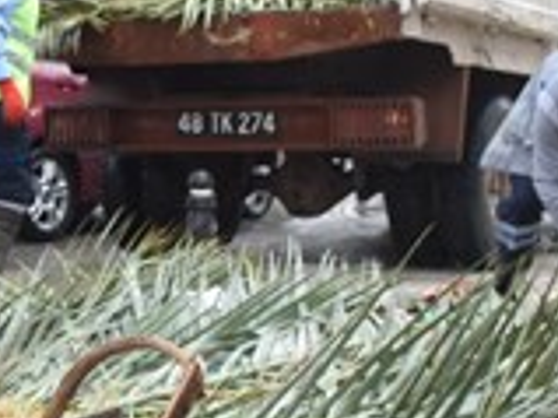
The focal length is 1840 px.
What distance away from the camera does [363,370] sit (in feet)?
12.3

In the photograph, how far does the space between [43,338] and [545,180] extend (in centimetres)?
326

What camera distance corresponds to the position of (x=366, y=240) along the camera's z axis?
1270cm

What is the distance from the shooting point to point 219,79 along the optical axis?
10627 mm

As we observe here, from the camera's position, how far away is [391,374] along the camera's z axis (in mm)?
3769

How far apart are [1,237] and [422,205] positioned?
9.64ft

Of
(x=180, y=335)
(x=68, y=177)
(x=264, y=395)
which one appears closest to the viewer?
(x=264, y=395)

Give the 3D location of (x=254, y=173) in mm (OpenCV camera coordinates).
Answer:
(-151, -212, 11241)

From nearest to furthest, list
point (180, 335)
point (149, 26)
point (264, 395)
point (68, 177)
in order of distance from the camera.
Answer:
1. point (264, 395)
2. point (180, 335)
3. point (149, 26)
4. point (68, 177)

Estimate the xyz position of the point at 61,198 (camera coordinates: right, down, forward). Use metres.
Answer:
(-1.40, -0.07, 11.91)

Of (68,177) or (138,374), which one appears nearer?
(138,374)

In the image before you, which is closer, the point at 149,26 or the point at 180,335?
the point at 180,335

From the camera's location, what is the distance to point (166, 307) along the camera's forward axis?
454 cm

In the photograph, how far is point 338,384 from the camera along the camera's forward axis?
12.2 ft

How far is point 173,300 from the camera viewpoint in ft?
15.1

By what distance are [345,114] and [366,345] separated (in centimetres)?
598

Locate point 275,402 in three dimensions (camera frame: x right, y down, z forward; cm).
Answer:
(-1, 37, 359)

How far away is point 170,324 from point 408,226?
259 inches

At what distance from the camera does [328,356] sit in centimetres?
374

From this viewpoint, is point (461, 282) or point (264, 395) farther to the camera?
point (461, 282)

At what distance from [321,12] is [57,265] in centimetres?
476

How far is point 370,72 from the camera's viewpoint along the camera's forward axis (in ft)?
33.9

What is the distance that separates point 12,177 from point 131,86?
1.92 m
